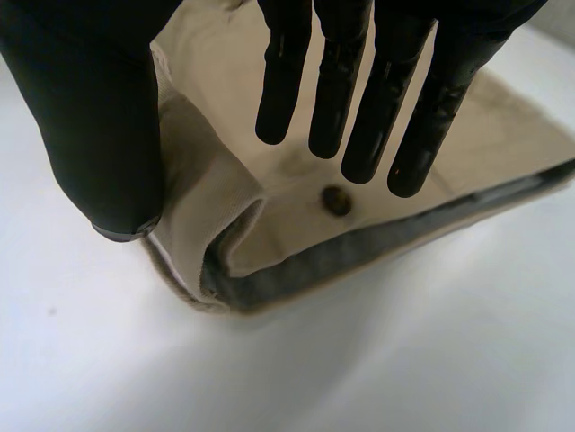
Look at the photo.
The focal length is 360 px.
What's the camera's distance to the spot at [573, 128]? approximately 0.362 m
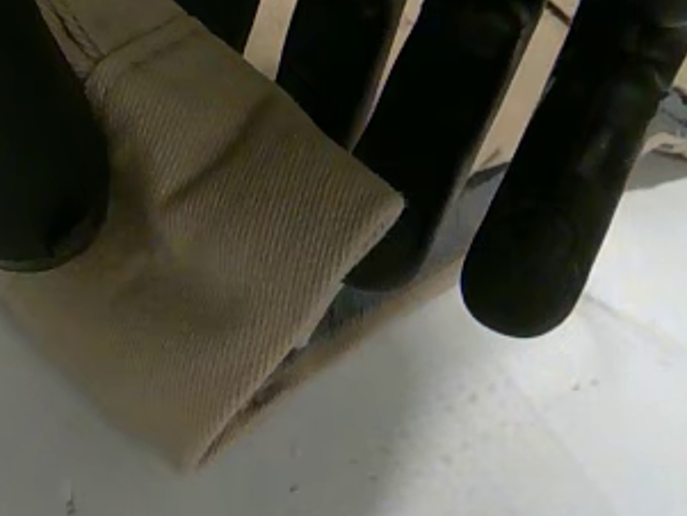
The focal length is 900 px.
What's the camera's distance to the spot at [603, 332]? approximately 0.217 m
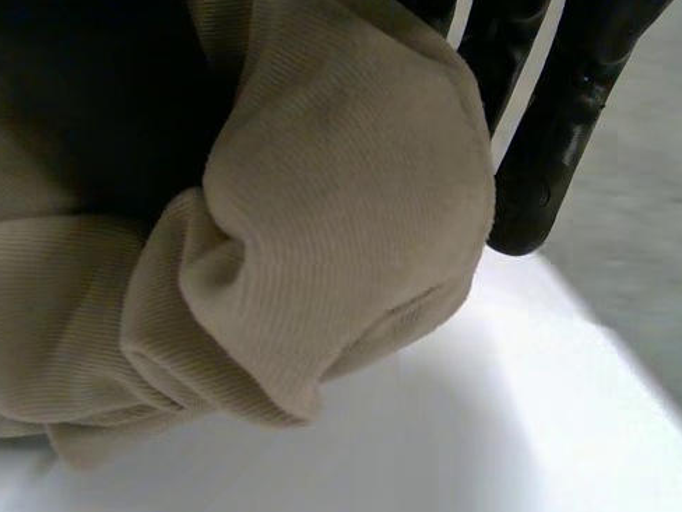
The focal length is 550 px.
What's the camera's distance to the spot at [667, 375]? approximately 0.525 m
